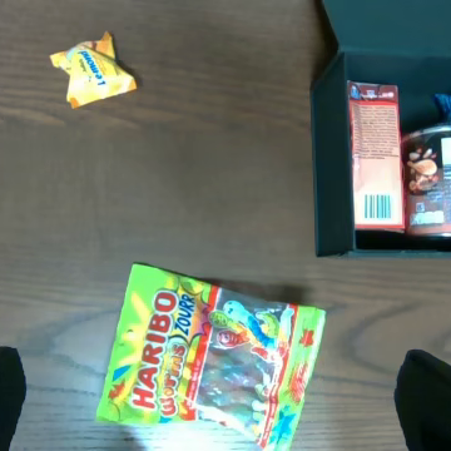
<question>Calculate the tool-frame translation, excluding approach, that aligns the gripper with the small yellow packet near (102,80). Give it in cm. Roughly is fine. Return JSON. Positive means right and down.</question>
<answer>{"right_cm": -10, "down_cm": -3}</answer>
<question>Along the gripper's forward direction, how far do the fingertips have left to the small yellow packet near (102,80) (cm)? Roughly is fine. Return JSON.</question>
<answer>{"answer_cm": 33}</answer>
